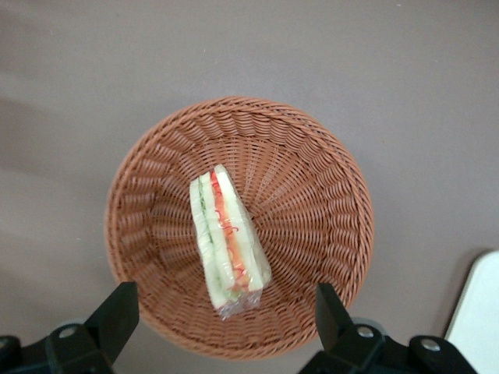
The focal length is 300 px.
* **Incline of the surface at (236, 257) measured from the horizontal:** 35 degrees
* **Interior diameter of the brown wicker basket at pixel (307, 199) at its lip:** 27.5 cm
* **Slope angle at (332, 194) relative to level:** 57 degrees
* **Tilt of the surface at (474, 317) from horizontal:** 2 degrees
